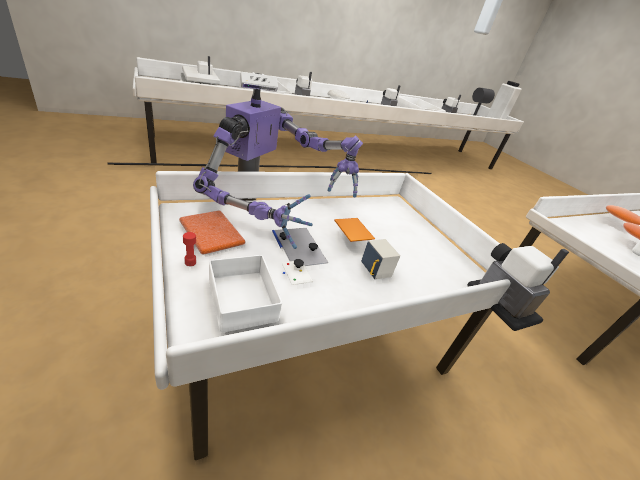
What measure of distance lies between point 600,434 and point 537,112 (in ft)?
24.687

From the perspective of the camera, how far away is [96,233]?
2.898 m

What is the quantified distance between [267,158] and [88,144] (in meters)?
2.359

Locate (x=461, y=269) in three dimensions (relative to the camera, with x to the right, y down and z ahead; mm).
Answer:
(911, 190, 2082)

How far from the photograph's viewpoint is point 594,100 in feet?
21.474

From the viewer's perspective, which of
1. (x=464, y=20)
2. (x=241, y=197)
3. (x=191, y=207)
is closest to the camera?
(x=191, y=207)

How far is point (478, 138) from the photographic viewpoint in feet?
28.615

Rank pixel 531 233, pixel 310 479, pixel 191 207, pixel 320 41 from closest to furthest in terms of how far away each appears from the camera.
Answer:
pixel 310 479 → pixel 191 207 → pixel 531 233 → pixel 320 41

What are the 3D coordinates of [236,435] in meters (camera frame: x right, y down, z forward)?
(-0.463, 1.084, 1.793)

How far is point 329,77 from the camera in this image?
6188 millimetres

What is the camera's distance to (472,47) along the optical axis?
275.75 inches

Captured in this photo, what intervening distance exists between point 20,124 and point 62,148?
95.7 cm

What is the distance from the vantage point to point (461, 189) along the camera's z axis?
5.573 meters

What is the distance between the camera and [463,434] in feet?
6.724

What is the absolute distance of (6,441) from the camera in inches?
62.04

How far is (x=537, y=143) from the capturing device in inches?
299.19

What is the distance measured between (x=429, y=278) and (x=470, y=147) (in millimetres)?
7340

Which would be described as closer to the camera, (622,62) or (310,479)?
(310,479)

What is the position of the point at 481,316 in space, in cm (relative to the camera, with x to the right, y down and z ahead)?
(101.0, 47.8, 202.2)

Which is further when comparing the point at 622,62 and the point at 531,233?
the point at 622,62

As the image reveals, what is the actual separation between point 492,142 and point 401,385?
329.34 inches

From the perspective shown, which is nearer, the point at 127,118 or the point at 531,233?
the point at 531,233

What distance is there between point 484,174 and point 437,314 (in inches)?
231.43
